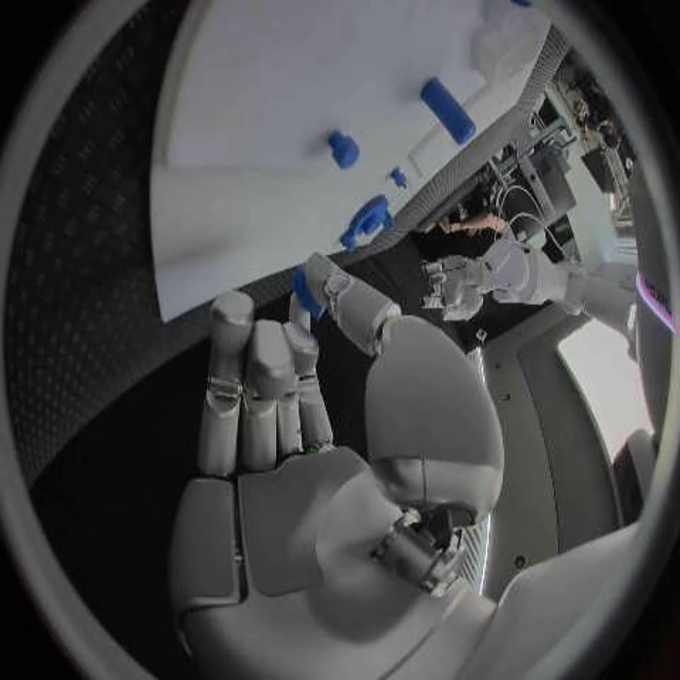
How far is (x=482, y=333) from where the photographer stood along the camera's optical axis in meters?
2.552

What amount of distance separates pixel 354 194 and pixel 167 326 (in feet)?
0.652

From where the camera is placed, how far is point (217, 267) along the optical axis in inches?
4.72

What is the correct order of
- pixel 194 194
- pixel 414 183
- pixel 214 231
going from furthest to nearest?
1. pixel 414 183
2. pixel 214 231
3. pixel 194 194

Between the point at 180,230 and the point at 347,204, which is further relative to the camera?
the point at 347,204

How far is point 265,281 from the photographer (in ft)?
0.696

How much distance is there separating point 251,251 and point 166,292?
0.069 metres

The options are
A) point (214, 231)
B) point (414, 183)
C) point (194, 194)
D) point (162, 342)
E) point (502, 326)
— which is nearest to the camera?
point (194, 194)

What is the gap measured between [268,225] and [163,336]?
0.397 ft

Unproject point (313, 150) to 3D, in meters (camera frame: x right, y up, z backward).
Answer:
(-0.010, 0.075, -0.078)

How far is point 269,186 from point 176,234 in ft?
0.181

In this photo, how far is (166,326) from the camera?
12.4cm

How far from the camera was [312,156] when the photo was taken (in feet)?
0.264

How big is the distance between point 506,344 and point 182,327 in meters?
3.375

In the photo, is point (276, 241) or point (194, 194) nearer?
point (194, 194)

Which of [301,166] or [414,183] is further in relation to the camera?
[414,183]

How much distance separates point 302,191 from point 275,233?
0.119 ft

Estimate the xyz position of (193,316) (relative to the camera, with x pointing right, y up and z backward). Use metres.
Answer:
(-0.131, 0.017, -0.150)

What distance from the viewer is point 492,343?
97.02 inches

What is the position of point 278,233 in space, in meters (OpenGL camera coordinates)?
(-0.045, 0.070, -0.144)

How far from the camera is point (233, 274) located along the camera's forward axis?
0.476ft

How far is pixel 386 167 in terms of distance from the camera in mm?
157

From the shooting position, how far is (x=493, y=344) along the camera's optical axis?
2.423m
